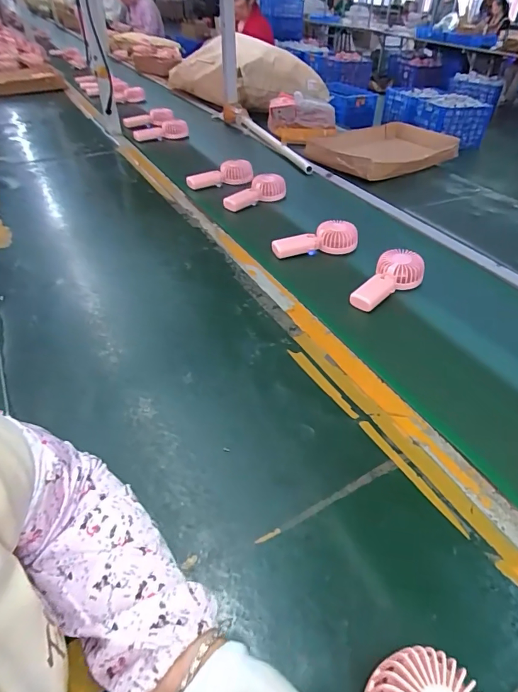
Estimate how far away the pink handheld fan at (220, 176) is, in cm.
111.2
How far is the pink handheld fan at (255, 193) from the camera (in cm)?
104.9
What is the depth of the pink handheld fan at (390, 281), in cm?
76.5
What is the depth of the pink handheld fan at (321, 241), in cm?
88.0
